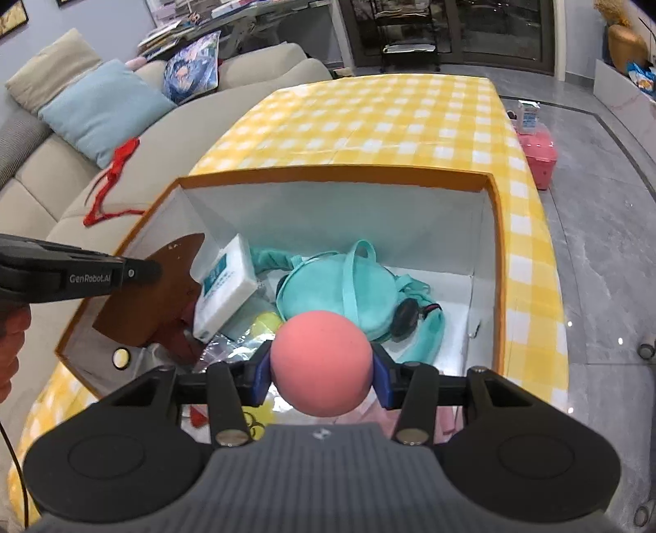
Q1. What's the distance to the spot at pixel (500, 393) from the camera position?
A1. about 3.1in

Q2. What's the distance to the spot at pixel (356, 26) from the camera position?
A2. about 69.6in

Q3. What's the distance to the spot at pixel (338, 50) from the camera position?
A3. about 75.1in

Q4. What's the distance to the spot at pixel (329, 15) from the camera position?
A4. about 65.7in

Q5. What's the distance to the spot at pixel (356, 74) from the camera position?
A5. about 75.8in

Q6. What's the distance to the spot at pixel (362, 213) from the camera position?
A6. about 9.5in

